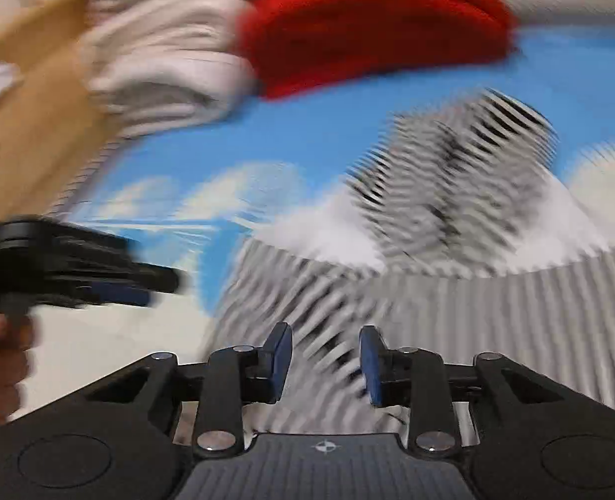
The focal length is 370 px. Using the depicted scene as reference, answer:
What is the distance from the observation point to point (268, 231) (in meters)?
0.47

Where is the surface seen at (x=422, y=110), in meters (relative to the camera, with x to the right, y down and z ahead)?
(0.177, -0.218, 0.534)

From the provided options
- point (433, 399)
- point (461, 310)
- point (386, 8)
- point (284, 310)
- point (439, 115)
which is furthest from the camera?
point (386, 8)

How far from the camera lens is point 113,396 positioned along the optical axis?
7.4 cm

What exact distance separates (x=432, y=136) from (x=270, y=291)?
11.00 inches

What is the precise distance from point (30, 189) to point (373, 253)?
1.05 m

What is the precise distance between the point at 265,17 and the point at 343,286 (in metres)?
0.59

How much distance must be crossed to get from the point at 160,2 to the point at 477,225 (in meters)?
0.91

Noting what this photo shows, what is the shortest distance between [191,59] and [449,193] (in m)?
0.72

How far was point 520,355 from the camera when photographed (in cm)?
23.9

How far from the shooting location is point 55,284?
18.8 centimetres

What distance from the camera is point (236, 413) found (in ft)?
0.22

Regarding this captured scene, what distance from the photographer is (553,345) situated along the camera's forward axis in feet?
0.75

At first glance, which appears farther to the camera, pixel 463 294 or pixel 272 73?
pixel 272 73

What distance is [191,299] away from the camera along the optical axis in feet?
1.45

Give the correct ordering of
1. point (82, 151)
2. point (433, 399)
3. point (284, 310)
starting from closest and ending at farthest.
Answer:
1. point (433, 399)
2. point (284, 310)
3. point (82, 151)

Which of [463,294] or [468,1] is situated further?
[468,1]

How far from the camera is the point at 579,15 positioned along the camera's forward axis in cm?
65.7

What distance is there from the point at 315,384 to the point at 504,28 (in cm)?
67.7

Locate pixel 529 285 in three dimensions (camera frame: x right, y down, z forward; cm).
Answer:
(19.0, 3.1, 27.8)

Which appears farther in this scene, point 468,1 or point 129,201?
point 129,201

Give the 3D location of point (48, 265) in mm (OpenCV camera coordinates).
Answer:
(-149, 9, 176)

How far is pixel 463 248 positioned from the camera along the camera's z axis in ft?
1.10
